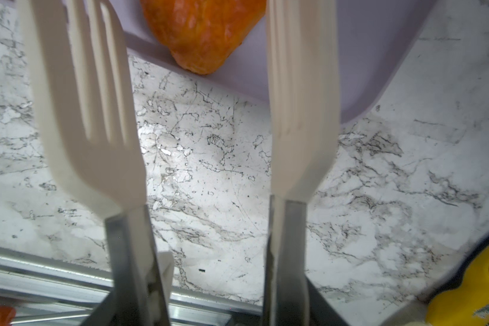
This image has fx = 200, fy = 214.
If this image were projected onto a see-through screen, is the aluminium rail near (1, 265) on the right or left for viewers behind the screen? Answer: right
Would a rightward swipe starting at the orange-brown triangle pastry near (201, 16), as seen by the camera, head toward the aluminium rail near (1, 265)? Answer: no
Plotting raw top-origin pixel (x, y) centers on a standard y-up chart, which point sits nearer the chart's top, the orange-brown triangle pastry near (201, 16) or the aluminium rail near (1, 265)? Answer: the aluminium rail
